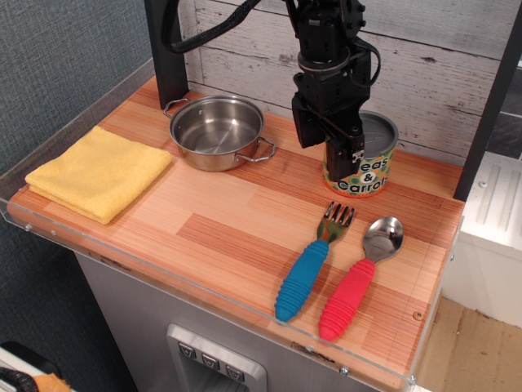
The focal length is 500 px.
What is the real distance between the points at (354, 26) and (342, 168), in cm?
12.0
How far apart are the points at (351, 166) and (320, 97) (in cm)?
7.3
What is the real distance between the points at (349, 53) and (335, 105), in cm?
4.3
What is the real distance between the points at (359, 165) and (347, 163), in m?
0.010
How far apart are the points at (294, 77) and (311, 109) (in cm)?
4.7
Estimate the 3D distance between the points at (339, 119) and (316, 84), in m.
0.034
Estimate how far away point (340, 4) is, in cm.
33.4
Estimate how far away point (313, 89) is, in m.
0.398
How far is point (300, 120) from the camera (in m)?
0.453
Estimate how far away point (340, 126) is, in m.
0.390
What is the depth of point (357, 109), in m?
0.402
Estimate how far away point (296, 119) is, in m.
0.457
